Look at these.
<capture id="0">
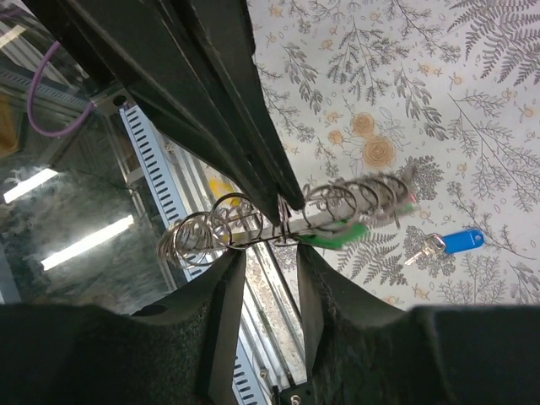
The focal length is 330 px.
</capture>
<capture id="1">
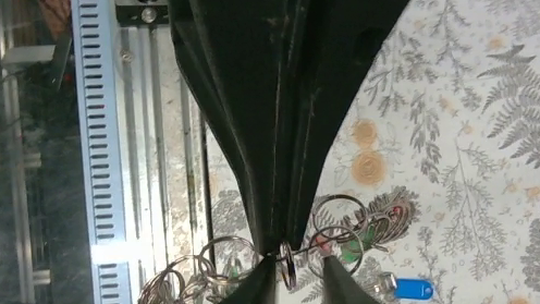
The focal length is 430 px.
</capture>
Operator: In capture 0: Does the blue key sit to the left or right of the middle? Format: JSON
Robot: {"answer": "right"}
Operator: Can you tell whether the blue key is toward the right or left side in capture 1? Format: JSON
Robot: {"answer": "right"}
